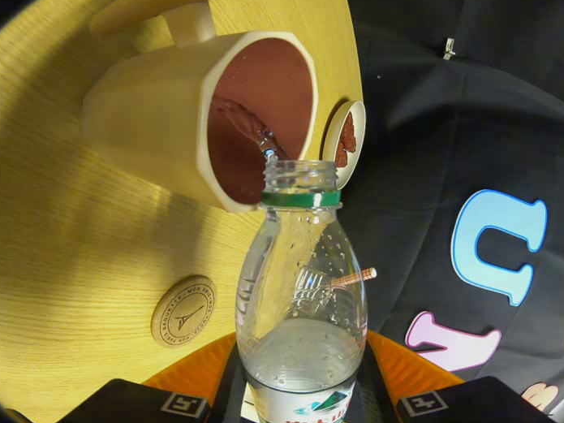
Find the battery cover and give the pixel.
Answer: not found
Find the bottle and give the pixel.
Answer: (x=299, y=305)
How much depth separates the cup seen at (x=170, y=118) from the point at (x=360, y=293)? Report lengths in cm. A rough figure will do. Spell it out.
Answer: four centimetres
